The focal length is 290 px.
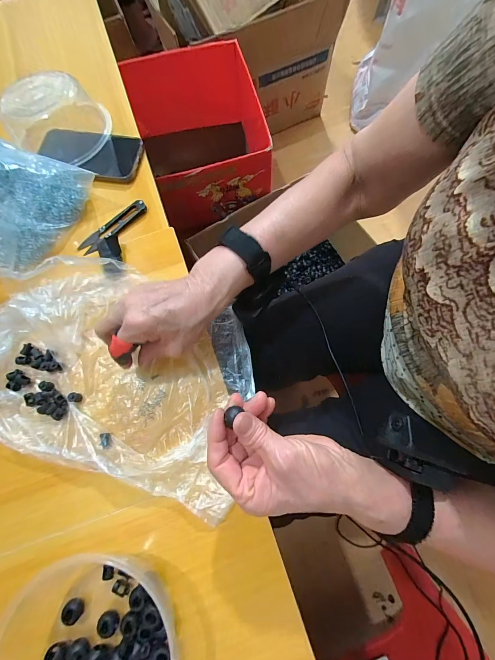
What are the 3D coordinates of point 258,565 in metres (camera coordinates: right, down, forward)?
(0.011, 0.221, 0.273)

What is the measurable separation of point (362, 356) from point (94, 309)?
1.215 feet

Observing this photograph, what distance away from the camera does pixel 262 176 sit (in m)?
0.656

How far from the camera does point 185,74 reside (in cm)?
73.3

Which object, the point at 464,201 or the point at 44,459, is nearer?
the point at 464,201

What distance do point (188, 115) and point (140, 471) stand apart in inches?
36.00

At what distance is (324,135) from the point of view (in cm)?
110.3

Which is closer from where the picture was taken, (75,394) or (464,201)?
(464,201)

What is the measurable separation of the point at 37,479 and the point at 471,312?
0.411 meters

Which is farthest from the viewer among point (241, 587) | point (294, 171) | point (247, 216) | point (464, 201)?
point (294, 171)

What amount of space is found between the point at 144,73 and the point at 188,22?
22.9 cm

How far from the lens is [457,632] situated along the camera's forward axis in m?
0.438

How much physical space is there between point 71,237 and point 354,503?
42.6 cm

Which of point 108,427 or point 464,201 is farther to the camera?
point 108,427

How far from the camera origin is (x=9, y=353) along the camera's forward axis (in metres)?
0.333

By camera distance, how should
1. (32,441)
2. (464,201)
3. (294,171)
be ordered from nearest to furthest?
(464,201) < (32,441) < (294,171)

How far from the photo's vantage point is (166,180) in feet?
1.966

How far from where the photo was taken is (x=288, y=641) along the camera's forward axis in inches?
10.08

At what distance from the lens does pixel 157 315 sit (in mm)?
256

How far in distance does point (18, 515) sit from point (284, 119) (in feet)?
4.118

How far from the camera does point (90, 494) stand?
0.294 m

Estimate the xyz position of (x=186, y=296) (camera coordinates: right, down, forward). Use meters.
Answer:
(-0.056, -0.031, 0.265)

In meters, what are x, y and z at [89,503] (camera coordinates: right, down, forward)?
(-0.159, 0.174, 0.292)
